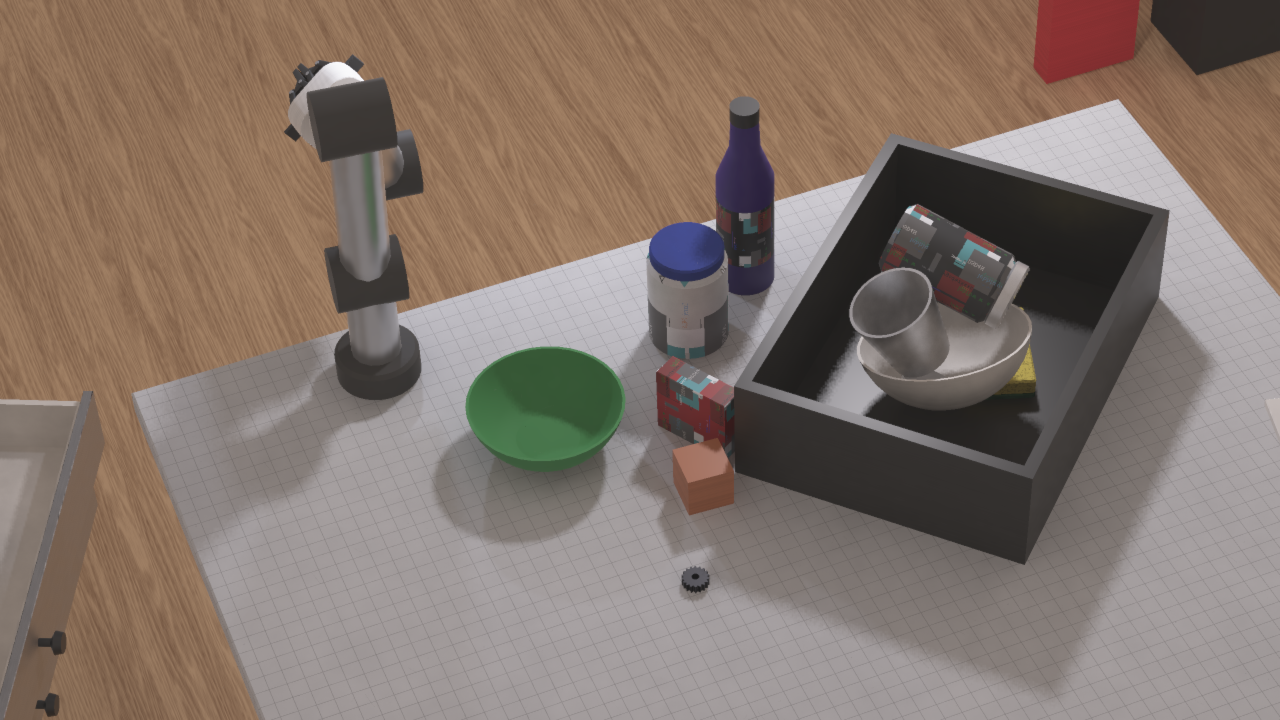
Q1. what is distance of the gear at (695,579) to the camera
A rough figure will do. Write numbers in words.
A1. two hundred eighty-five centimetres

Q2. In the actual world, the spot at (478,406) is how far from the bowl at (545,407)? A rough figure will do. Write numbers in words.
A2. eight centimetres

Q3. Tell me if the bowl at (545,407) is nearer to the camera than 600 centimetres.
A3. yes

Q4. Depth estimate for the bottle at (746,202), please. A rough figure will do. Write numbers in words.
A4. three hundred three centimetres

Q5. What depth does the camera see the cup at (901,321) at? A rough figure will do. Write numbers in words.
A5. two hundred ninety-five centimetres

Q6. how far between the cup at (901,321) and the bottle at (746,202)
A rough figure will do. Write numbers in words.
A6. twenty-one centimetres

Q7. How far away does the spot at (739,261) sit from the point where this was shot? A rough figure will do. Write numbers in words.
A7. three hundred nine centimetres

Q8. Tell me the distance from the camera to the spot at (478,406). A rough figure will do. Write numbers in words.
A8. two hundred ninety-seven centimetres

